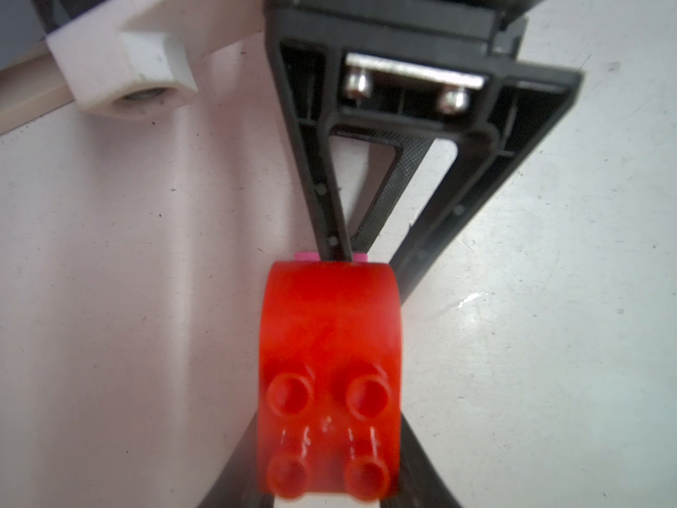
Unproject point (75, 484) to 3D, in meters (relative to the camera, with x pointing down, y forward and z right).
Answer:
(0.128, 0.161, -0.156)

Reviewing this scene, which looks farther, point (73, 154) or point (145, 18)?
point (73, 154)

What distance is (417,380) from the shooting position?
16.3 cm

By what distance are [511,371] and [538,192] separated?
0.093 metres

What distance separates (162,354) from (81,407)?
0.058m

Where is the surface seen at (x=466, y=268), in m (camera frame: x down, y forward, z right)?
(0.007, 0.160, 0.070)

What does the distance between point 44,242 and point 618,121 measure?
12.70 inches

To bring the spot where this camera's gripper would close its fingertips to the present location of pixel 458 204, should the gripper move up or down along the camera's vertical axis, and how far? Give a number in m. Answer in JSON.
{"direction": "up", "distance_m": 0.062}

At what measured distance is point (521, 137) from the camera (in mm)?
68

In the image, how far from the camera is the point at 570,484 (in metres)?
0.168

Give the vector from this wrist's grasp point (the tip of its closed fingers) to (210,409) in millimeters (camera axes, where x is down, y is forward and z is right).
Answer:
(35, 65, -69)

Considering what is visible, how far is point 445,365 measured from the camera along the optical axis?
0.533 ft

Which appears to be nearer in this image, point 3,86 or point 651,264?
point 3,86

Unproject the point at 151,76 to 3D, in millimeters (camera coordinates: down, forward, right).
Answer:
(-51, 83, -58)

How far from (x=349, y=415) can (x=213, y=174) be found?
13.8 centimetres

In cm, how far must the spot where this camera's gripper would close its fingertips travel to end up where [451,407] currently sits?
10.1

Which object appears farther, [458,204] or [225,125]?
[225,125]

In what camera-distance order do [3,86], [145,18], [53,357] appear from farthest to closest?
1. [53,357]
2. [3,86]
3. [145,18]

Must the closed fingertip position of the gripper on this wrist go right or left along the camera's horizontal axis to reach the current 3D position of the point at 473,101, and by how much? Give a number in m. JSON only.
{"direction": "right", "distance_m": 0.034}

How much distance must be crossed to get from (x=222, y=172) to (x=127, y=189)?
2.17 inches

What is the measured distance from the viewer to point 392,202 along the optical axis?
135mm

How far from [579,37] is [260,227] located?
0.194 meters

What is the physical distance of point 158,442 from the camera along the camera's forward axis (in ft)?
0.527

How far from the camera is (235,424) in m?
0.161

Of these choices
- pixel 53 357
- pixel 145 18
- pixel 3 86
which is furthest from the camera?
pixel 53 357

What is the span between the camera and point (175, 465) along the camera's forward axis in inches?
6.37

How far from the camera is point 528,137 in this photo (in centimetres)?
6.7
